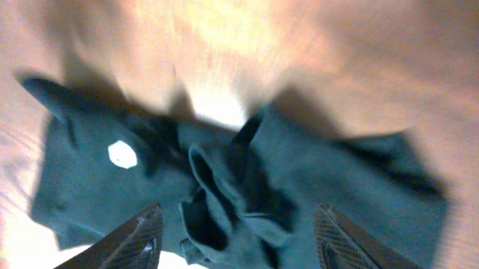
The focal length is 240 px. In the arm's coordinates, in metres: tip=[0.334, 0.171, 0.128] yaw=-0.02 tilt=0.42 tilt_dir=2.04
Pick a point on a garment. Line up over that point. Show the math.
Garment: pixel (238, 184)
Going straight down, the gripper lands at: (266, 165)
Gap right in the image ≈ -0.020 m
Gap up in the image ≈ -0.011 m
Image right, in the arm's axes = (cos(yaw), sin(yaw)) = (cos(-0.02), sin(-0.02)) = (1.000, -0.020)
Image up, in the arm's axes = (-sin(yaw), cos(yaw)) = (0.020, 1.000)
Move = gap right * image right + gap up * image up = -0.020 * (1.000, -0.020) + (-0.011) * (0.020, 1.000) = (-0.020, -0.011) m
New position = tip + move = (0.334, 0.171) + (-0.020, -0.011) = (0.314, 0.160) m
Length of the move = sqrt((-0.020)^2 + (-0.011)^2) = 0.023 m
Lined up already (within 0.02 m)? 0.023 >= 0.02, so no
